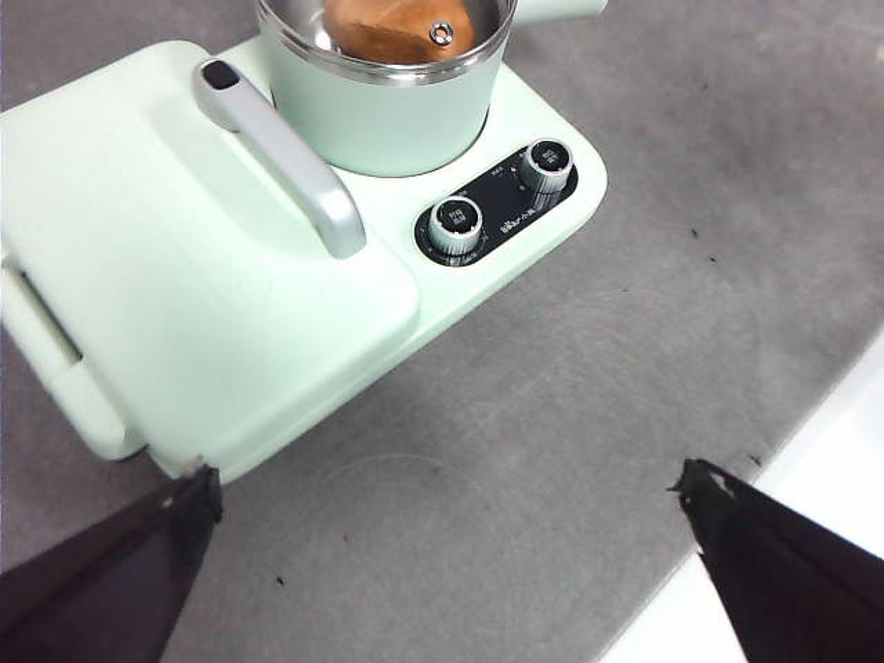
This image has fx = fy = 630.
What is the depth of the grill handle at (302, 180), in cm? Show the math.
Physical size ≈ 13.5 cm
Endpoints: (200, 65), (361, 246)
Size in pixels = √((361 - 200)² + (246 - 65)²) = 242 px
Distance = focal length × physical size / size in pixels = 630 × 13.5 / 242 = 35.1 cm
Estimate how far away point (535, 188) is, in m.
0.43
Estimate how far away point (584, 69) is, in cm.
57.3
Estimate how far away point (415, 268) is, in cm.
39.7
